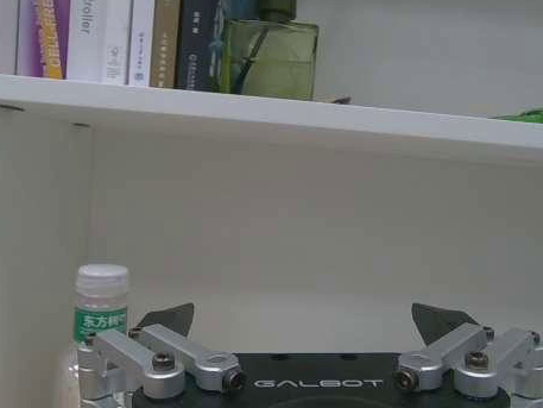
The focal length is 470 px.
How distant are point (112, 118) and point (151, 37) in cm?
8.1

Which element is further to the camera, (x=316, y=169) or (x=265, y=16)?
(x=316, y=169)

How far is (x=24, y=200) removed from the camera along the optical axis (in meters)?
0.427

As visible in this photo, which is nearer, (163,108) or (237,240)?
(163,108)

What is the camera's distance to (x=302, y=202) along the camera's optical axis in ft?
1.895

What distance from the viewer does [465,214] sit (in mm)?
578

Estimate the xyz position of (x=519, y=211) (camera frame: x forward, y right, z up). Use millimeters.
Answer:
(577, 309, -9)

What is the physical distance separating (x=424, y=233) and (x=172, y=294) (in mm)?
322

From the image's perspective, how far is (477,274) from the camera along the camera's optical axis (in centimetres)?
58.4

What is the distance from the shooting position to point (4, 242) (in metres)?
0.400

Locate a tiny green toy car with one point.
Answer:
(540, 117)

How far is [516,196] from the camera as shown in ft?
1.888

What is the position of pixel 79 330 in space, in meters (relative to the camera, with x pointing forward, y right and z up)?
(0.367, -0.150, -0.098)

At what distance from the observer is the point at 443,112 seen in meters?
0.573

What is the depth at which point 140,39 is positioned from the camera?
0.385 metres

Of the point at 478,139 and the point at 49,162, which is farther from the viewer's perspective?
the point at 49,162

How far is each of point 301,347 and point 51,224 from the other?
1.069ft

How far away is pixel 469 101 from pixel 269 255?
311 millimetres
